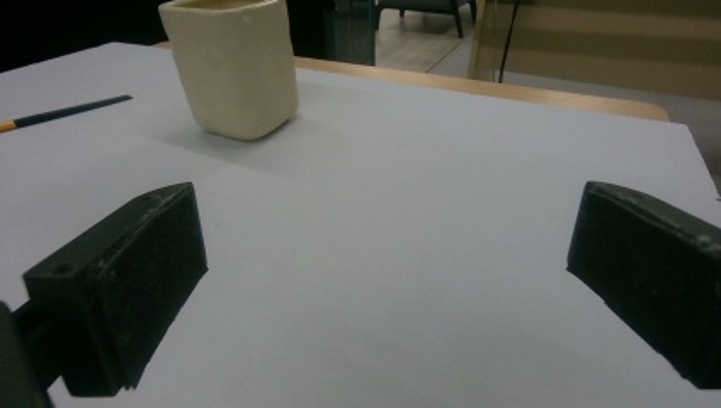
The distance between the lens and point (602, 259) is eight centimetres.
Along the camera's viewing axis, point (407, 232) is twenty-four centimetres out.
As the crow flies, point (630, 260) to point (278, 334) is fifteen centimetres.
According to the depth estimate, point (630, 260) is eight centimetres from the camera.
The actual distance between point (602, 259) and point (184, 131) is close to thirty-six centimetres.
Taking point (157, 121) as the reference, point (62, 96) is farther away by six centimetres.
